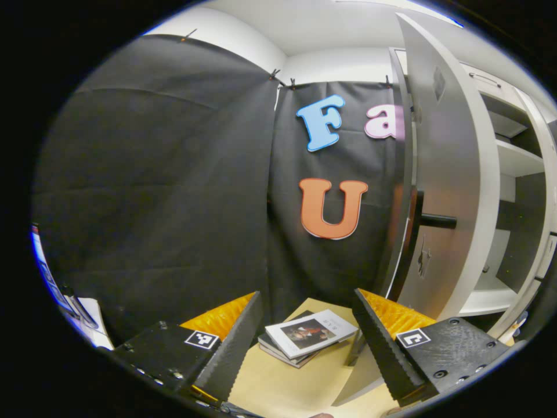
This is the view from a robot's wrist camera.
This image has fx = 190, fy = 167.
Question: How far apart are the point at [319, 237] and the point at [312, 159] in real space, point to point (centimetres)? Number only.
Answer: 46

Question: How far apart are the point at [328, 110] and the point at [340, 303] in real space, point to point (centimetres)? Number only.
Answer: 122

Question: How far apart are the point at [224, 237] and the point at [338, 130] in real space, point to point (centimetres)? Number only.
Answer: 80

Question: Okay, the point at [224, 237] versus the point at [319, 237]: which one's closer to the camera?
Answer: point at [224, 237]

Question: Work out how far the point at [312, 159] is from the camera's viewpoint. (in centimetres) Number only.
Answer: 91

